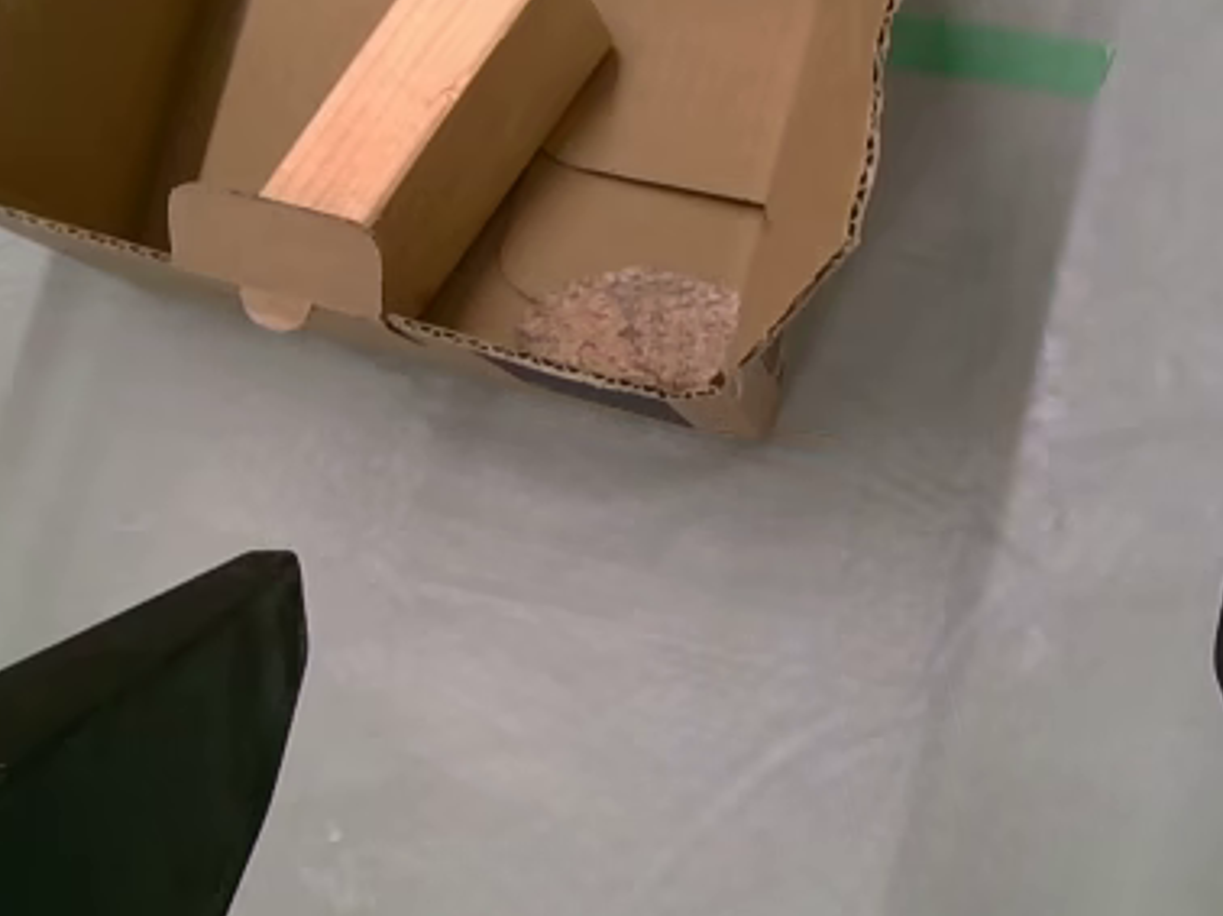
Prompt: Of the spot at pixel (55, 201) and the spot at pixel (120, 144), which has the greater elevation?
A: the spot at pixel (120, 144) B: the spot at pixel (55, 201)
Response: B

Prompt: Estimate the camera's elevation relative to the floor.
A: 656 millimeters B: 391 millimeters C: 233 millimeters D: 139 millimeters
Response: B

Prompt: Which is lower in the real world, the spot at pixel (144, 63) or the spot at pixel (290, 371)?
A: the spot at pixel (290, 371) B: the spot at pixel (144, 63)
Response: A

